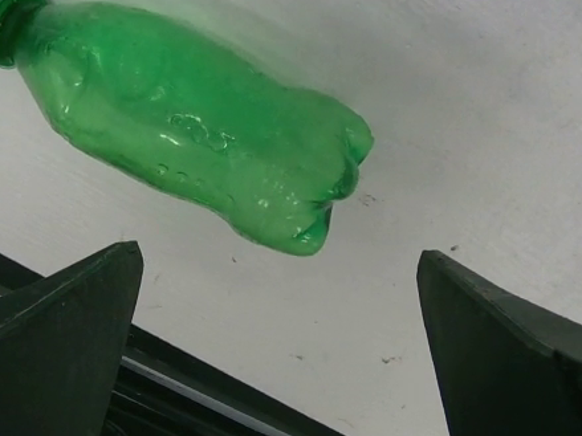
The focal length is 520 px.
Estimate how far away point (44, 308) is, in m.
0.096
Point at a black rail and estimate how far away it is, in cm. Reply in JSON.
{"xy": [204, 431], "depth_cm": 32.7}
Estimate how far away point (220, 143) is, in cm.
17.2
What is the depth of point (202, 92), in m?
0.171
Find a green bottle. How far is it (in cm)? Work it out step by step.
Location: (190, 126)
Endpoints: (119, 169), (189, 27)
Apparent size = √((189 − 119)² + (169 − 27)²) = 158 px
Actual size ≈ 5.6 cm
Distance from the camera = focal length × actual size ÷ apparent size = 520 × 5.6 ÷ 158 = 18.4 cm
